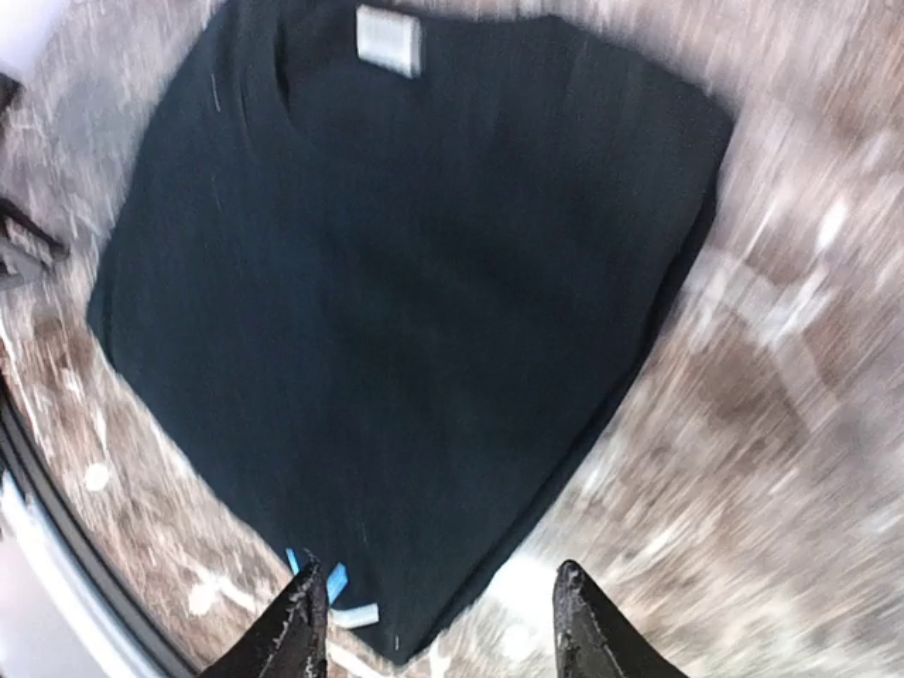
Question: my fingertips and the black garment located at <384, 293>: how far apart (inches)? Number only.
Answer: 4.7

